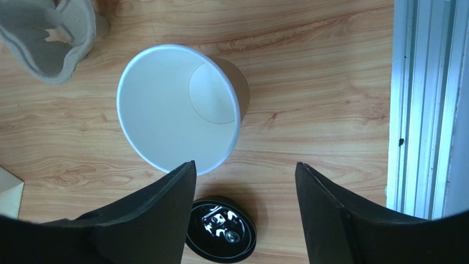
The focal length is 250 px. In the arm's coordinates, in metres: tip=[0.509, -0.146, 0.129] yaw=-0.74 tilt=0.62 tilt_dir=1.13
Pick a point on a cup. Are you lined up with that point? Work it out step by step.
Cup: pixel (178, 108)
Where the gripper would land if lowered straight down: (268, 125)
Offset right in the picture ≈ -0.081 m
Offset up in the picture ≈ 0.019 m
Picture right, in the arm's axes = (cos(yaw), sin(yaw)) = (cos(-0.74), sin(-0.74)) = (0.738, -0.674)
Picture up, in the arm's axes = (-sin(yaw), cos(yaw)) = (0.674, 0.738)
Move = offset right × picture right + offset up × picture up = -0.081 × (0.738, -0.674) + 0.019 × (0.674, 0.738) = (-0.047, 0.069) m
Target = tip + move = (0.509, -0.146) + (-0.047, 0.069) = (0.462, -0.077) m
Length of the move = √((-0.047)² + 0.069²) = 0.083 m
Lined up (within 0.02 m)? 0.083 ≥ 0.02, so no
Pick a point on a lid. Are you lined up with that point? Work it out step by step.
Lid: pixel (222, 229)
Where the gripper would land if lowered straight down: (268, 125)
Offset right in the picture ≈ -0.051 m
Offset up in the picture ≈ -0.125 m
Picture right, in the arm's axes = (cos(yaw), sin(yaw)) = (cos(-0.74), sin(-0.74)) = (0.738, -0.674)
Picture up, in the arm's axes = (-sin(yaw), cos(yaw)) = (0.674, 0.738)
Move = offset right × picture right + offset up × picture up = -0.051 × (0.738, -0.674) + (-0.125) × (0.674, 0.738) = (-0.122, -0.058) m
Target = tip + move = (0.509, -0.146) + (-0.122, -0.058) = (0.387, -0.204) m
Length of the move = √((-0.122)² + (-0.058)²) = 0.135 m
Lined up (within 0.02 m)? 0.135 ≥ 0.02, so no
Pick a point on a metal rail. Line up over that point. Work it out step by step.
Metal rail: pixel (420, 105)
Where the gripper would land if lowered straight down: (268, 125)
Offset right in the picture ≈ 0.131 m
Offset up in the picture ≈ 0.025 m
Picture right, in the arm's axes = (cos(yaw), sin(yaw)) = (cos(-0.74), sin(-0.74)) = (0.738, -0.674)
Picture up, in the arm's axes = (-sin(yaw), cos(yaw)) = (0.674, 0.738)
Move = offset right × picture right + offset up × picture up = 0.131 × (0.738, -0.674) + 0.025 × (0.674, 0.738) = (0.114, -0.070) m
Target = tip + move = (0.509, -0.146) + (0.114, -0.070) = (0.623, -0.216) m
Length of the move = √(0.114² + (-0.070)²) = 0.134 m
Lined up to begin with (within 0.02 m)? 0.134 ≥ 0.02, so no
